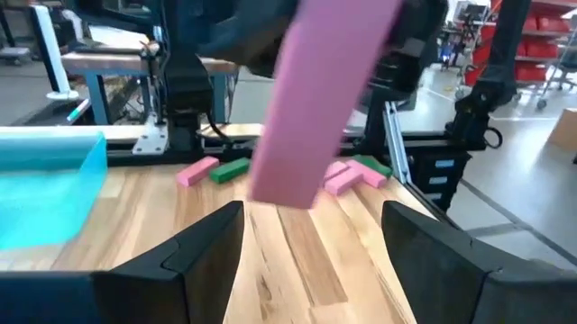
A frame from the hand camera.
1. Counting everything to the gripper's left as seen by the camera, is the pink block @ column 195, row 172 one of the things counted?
yes
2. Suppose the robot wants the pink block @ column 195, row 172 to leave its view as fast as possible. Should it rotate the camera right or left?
right
